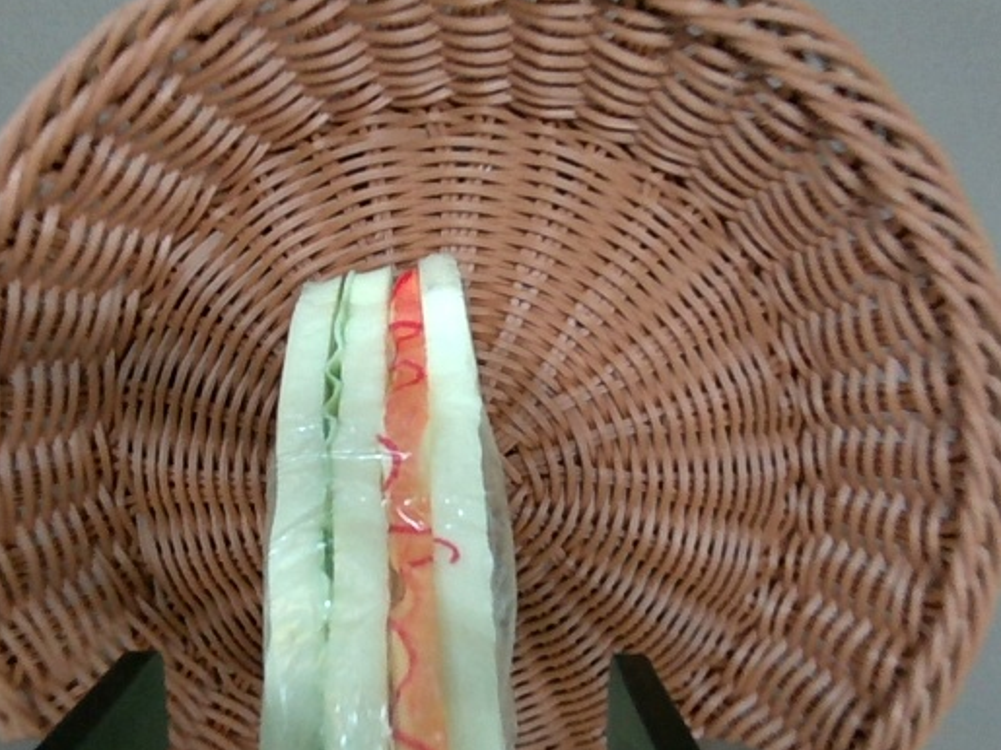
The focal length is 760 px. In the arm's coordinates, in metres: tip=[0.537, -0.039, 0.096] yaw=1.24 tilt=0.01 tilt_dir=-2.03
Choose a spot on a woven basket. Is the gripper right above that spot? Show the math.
Woven basket: pixel (735, 375)
Spot straight below the gripper: (392, 665)
Gap right in the picture ≈ 0.101 m
Gap up in the picture ≈ 0.054 m
Picture right, in the arm's axes = (cos(yaw), sin(yaw)) = (cos(1.24), sin(1.24)) = (0.325, 0.946)
Picture up, in the arm's axes = (-sin(yaw), cos(yaw)) = (-0.946, 0.325)
Move = gap right × picture right + gap up × picture up = 0.101 × (0.325, 0.946) + 0.054 × (-0.946, 0.325) = (-0.018, 0.113) m
Target = tip + move = (0.537, -0.039) + (-0.018, 0.113) = (0.519, 0.074) m
Length of the move = √((-0.018)² + 0.113²) = 0.114 m
Lined up (within 0.02 m)? 0.114 ≥ 0.02, so no
